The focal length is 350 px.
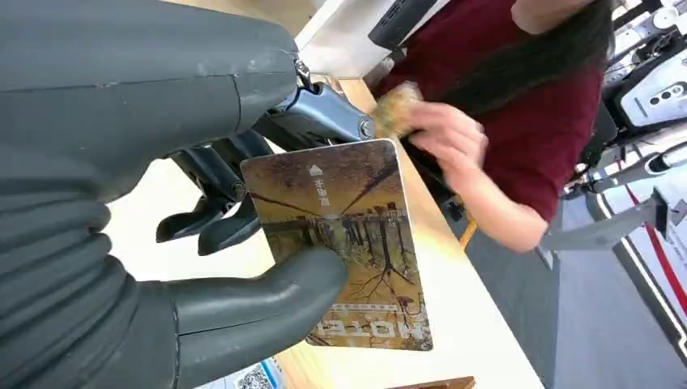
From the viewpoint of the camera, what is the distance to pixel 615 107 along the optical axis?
4.897 ft

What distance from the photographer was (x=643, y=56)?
147.6 centimetres

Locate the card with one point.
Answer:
(348,244)
